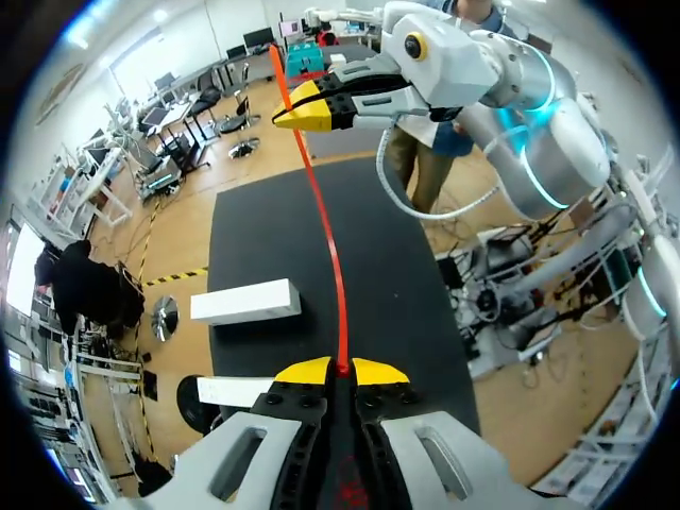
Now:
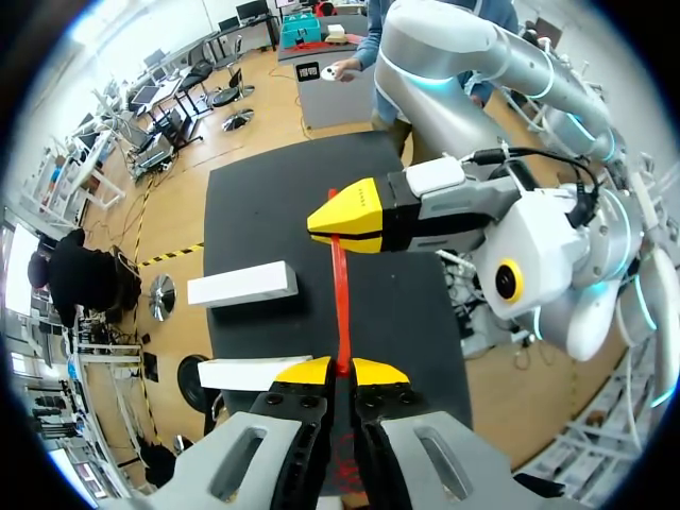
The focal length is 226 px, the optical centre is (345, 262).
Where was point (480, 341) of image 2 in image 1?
[487, 362]
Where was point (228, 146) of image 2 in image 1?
[235, 173]
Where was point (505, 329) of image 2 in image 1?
[511, 348]
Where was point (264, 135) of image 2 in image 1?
[269, 163]
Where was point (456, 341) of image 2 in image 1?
[462, 358]
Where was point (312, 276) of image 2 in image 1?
[316, 298]
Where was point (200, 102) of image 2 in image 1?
[208, 129]
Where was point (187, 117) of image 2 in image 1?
[195, 142]
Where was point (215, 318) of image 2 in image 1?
[217, 335]
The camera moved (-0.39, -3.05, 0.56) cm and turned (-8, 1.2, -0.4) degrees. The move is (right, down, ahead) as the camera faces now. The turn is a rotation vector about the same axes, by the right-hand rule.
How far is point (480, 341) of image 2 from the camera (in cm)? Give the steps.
In image 1: (487, 362)
Lens distortion: too large to triangulate
Depth by eye ≈ 110.8 cm
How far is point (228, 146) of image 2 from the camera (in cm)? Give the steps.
In image 1: (235, 173)
Lens distortion: too large to triangulate
Depth by eye ≈ 174.5 cm
